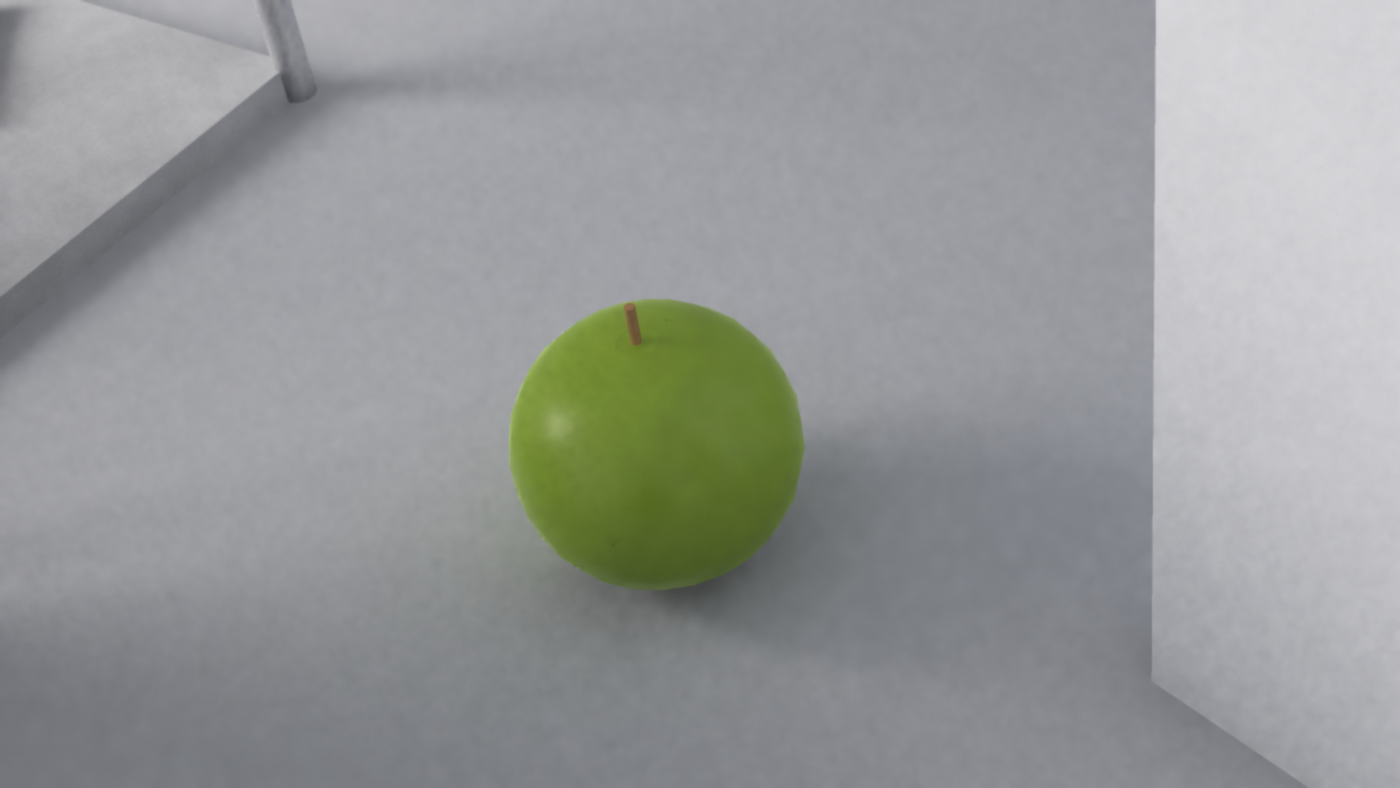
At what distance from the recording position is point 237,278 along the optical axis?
0.632 m

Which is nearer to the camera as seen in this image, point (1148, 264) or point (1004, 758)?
point (1004, 758)

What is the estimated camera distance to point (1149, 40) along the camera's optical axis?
66.1 centimetres

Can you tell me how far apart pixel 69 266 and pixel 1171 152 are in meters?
0.364

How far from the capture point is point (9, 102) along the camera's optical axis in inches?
27.40

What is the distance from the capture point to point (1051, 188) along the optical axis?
0.614 metres

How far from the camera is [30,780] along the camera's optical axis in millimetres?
503

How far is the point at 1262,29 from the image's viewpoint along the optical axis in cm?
35.4

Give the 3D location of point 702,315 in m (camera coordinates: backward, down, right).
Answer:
(-0.503, -0.018, 0.001)

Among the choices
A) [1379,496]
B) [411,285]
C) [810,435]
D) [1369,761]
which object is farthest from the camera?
[411,285]

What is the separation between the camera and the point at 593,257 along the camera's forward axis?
618mm

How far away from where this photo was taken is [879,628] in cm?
50.4

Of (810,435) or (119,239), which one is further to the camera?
(119,239)

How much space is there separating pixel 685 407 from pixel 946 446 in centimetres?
8.9

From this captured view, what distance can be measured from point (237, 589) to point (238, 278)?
123mm

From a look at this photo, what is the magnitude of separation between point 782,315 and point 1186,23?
23.4 cm

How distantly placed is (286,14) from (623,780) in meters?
0.298

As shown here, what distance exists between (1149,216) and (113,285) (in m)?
0.290

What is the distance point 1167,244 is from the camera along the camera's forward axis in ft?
1.313

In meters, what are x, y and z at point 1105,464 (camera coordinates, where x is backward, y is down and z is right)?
(-0.533, 0.017, 0.096)

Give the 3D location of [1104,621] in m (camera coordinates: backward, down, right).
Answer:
(-0.497, 0.050, 0.090)

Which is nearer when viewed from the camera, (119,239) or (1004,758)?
(1004,758)

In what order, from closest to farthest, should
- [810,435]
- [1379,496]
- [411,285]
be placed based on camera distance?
1. [1379,496]
2. [810,435]
3. [411,285]
